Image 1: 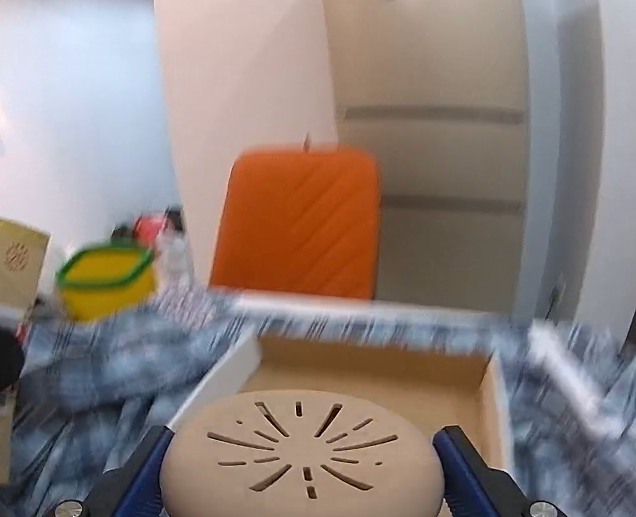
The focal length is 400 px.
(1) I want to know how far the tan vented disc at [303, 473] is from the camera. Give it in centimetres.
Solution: 8.3
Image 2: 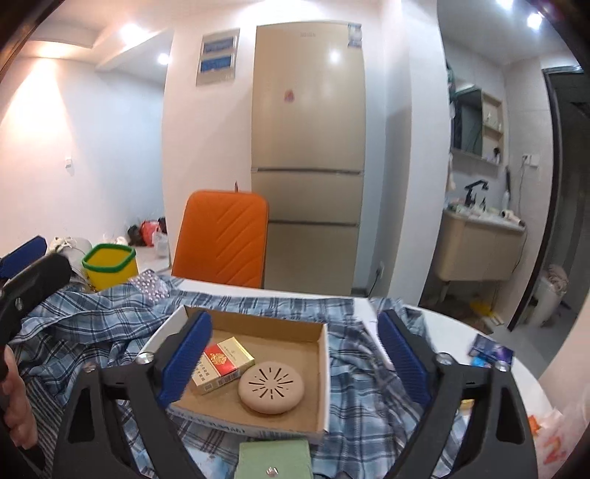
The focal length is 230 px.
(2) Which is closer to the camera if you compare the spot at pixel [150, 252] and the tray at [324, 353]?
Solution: tray at [324, 353]
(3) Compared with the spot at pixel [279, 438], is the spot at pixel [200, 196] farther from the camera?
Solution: Yep.
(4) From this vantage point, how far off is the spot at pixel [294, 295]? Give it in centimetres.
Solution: 47.5
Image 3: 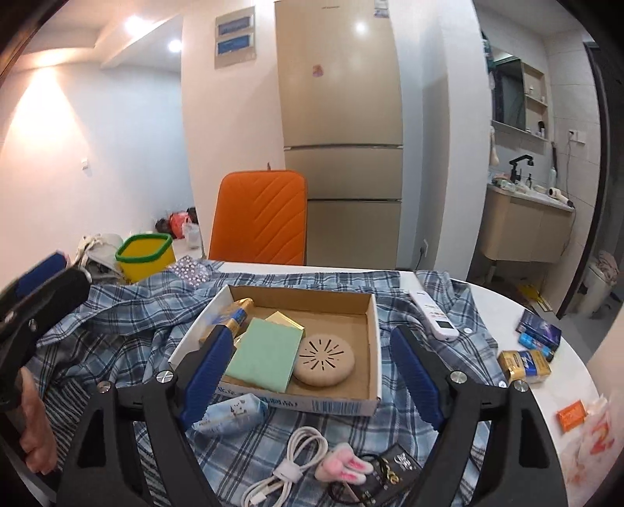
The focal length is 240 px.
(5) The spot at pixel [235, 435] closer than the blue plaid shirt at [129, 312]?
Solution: Yep.
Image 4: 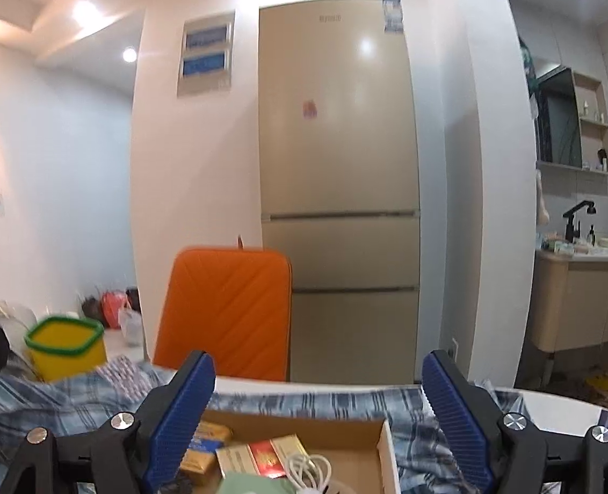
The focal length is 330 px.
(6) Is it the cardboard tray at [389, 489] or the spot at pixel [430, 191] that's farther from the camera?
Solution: spot at pixel [430, 191]
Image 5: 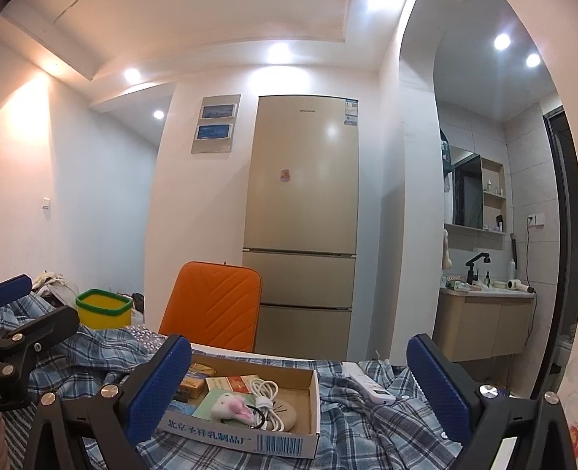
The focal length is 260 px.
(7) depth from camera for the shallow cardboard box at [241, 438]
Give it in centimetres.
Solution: 21.2
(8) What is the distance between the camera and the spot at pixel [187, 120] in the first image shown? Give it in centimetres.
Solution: 171.9
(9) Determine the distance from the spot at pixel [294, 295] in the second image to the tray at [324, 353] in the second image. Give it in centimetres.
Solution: 20.8
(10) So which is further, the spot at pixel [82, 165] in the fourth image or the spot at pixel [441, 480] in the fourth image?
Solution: spot at pixel [82, 165] in the fourth image
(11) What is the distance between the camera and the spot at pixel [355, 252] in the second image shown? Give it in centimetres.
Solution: 110.0
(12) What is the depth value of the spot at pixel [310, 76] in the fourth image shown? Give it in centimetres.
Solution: 100.8
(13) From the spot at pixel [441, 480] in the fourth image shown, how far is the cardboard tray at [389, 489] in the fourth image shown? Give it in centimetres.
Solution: 6.4
